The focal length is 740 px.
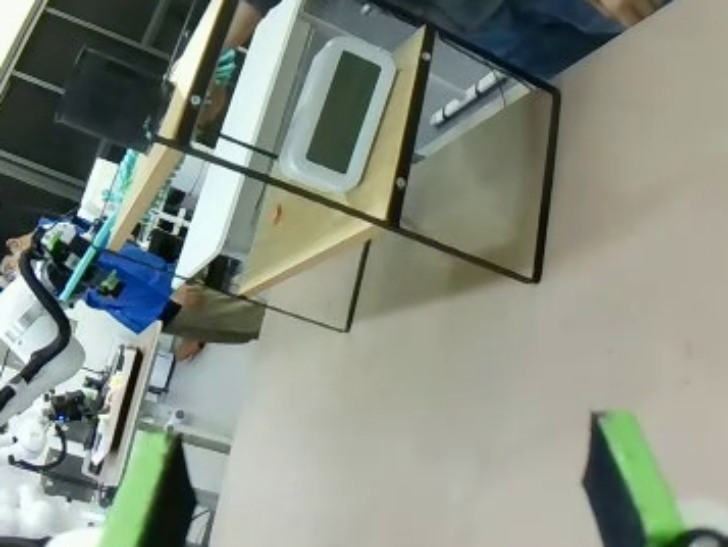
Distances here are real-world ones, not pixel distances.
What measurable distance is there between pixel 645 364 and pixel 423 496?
0.955 ft

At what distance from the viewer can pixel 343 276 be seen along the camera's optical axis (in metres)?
1.074

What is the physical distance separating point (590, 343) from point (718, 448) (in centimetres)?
15.9

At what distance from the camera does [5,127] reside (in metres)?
4.704

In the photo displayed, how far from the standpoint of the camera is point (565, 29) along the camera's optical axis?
0.912 metres

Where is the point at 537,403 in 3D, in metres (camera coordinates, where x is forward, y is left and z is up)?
(0.594, -0.144, -0.109)

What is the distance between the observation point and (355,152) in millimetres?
654

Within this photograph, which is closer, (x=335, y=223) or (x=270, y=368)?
(x=335, y=223)

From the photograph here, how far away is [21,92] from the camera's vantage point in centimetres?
473.2

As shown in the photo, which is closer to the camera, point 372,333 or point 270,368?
point 372,333

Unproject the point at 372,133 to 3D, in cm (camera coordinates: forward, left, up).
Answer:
(65.8, -0.8, 12.7)

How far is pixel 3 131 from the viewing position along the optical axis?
470.0 centimetres

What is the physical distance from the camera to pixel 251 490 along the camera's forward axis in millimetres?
1134

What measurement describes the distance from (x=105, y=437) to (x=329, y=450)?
1544mm

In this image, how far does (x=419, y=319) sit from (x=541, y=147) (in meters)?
0.240

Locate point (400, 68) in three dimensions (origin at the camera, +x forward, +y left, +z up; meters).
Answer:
(0.662, -0.035, 0.190)

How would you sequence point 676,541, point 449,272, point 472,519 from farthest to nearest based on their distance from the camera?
1. point 449,272
2. point 472,519
3. point 676,541

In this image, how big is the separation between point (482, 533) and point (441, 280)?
301mm

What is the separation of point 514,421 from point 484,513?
0.276 feet

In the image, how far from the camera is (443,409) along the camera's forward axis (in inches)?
28.39

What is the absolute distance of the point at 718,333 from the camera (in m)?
0.444

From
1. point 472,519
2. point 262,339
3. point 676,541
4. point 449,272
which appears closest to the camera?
point 676,541

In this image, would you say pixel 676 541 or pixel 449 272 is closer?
pixel 676 541
